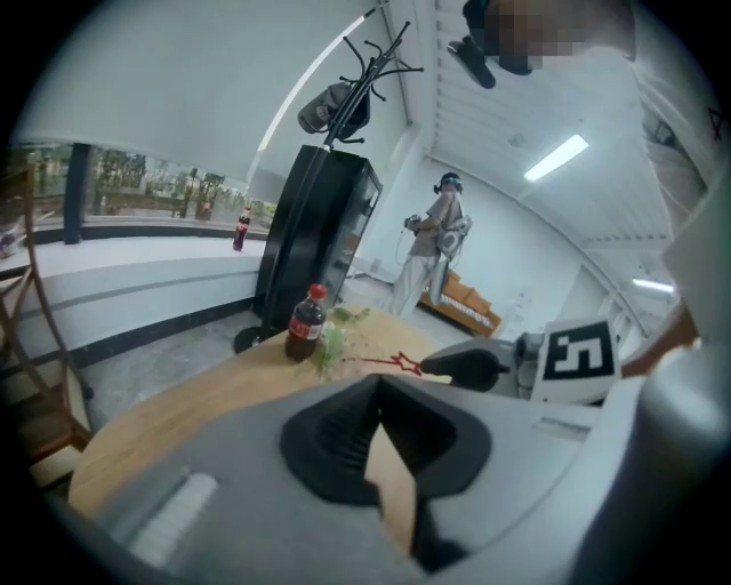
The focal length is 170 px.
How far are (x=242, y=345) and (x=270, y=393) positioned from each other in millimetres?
692

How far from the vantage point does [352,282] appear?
1.856m

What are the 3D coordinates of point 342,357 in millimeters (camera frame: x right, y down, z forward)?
(-62, 142, 344)

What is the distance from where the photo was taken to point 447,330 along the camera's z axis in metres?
2.333

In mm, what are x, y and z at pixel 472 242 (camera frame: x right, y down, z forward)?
(1834, -851, 2818)

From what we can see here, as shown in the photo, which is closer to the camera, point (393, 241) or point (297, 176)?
point (297, 176)

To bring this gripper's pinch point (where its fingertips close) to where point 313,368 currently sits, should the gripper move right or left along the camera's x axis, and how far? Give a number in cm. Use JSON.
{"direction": "left", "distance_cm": 12.6}

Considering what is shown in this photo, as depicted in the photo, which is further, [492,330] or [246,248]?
[492,330]

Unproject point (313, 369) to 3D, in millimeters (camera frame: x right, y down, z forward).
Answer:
(-117, 163, 320)

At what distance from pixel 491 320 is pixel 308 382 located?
10.347ft

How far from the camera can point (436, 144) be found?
8.093 ft

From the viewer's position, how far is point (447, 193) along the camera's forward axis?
127.6 cm

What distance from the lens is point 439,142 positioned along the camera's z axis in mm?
2374

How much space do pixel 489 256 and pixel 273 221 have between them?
333.1 cm

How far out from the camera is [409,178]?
8.513ft

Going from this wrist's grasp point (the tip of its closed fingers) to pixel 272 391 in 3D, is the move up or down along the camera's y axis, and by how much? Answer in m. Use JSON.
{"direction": "down", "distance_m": 0.113}

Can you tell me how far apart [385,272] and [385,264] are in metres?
1.386

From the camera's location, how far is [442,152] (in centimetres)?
255.0

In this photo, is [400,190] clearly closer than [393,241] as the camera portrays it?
Yes

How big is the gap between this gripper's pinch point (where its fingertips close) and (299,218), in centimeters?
69.1

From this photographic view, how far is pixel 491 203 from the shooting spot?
102.27 inches

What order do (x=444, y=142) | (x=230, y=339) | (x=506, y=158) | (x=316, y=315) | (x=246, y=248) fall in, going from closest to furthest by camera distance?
(x=316, y=315)
(x=230, y=339)
(x=246, y=248)
(x=506, y=158)
(x=444, y=142)

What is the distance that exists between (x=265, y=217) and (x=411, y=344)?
128.9 cm

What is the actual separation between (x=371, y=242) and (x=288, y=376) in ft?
7.907

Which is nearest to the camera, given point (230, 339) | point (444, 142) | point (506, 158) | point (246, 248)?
point (230, 339)

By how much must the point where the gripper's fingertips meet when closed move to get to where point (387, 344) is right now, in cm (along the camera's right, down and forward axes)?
(4.4, 12.4, 42.7)

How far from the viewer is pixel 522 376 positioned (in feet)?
0.380
